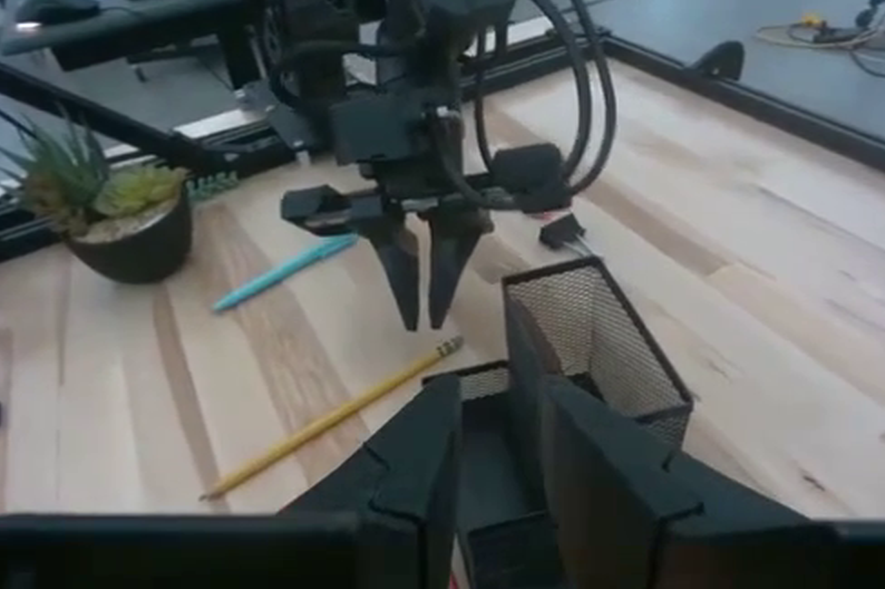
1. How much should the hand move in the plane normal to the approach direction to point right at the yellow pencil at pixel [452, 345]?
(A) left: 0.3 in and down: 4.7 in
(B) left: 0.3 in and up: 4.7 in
(A)
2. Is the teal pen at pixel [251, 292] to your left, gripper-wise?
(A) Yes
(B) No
(A)
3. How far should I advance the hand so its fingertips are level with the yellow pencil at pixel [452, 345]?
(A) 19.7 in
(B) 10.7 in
(B)
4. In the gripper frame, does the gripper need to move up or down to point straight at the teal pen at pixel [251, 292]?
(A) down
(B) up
(A)
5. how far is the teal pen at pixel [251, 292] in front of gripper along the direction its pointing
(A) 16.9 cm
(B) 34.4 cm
(B)
